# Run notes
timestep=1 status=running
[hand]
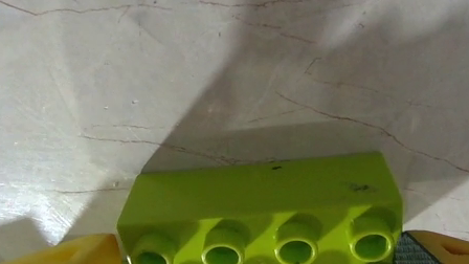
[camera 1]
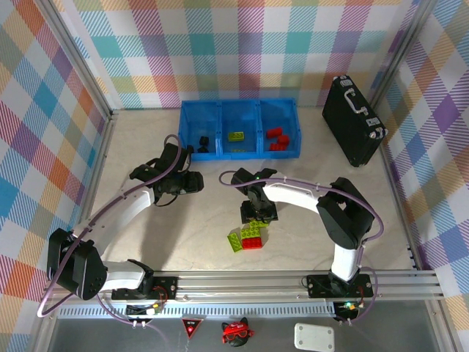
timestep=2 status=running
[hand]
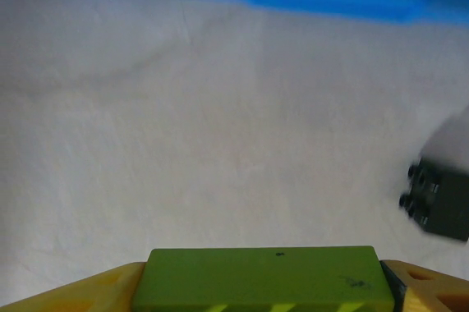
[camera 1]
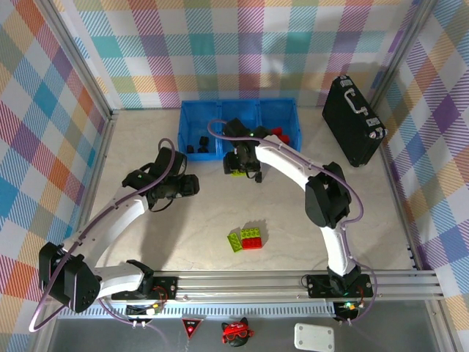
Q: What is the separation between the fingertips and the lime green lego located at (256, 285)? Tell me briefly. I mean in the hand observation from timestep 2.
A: 1.3 cm, roughly.
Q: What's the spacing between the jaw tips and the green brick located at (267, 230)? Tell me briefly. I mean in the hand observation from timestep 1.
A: approx 0.7 cm
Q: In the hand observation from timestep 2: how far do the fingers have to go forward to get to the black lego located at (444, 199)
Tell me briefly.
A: Around 5.2 cm to go.
